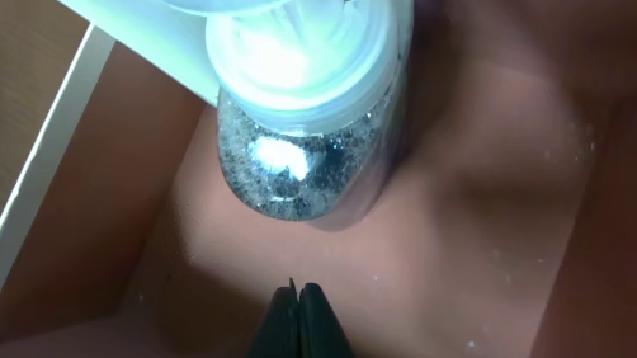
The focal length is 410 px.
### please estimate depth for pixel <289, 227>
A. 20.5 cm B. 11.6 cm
A

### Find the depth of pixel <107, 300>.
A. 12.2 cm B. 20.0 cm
B

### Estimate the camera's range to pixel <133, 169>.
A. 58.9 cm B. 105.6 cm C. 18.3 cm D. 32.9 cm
C

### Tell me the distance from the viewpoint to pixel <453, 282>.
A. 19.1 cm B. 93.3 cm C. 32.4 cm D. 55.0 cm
A

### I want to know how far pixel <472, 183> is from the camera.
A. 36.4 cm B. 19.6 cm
B

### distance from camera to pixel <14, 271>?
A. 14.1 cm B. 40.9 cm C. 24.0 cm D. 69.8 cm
A

